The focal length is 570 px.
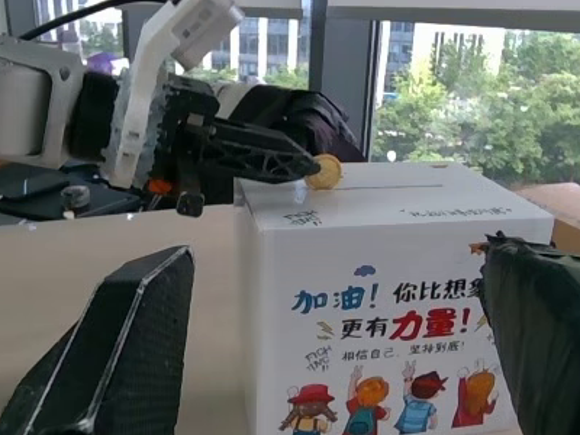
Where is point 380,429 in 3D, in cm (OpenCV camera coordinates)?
(5.5, 13.0, 35.1)

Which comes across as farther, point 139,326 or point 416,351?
point 416,351

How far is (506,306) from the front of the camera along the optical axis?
91 millimetres

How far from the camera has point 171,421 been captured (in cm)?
8.2

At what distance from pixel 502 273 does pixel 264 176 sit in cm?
22.7

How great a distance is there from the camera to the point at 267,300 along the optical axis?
11.61 inches

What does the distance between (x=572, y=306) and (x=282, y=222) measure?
21.9cm

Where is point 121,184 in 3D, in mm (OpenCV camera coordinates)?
(-88, -17, 297)

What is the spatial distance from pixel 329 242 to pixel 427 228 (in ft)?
0.172

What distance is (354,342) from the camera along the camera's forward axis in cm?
31.8

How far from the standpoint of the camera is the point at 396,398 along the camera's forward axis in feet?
1.122

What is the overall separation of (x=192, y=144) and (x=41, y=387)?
0.804ft

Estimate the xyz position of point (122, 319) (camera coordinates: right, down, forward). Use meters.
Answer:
(-0.021, 0.013, 0.071)

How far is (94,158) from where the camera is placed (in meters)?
0.304

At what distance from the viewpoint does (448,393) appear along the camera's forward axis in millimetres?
350

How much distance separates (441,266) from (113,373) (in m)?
0.265

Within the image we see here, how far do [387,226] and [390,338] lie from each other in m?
0.069

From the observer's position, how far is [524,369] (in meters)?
0.082

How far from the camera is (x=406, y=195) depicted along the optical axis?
1.103 feet

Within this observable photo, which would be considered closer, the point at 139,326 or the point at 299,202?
the point at 139,326

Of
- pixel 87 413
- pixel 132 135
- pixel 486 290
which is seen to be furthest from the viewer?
pixel 132 135

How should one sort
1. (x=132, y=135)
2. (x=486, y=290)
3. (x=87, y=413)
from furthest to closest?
(x=132, y=135) > (x=486, y=290) > (x=87, y=413)

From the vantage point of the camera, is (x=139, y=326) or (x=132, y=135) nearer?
(x=139, y=326)
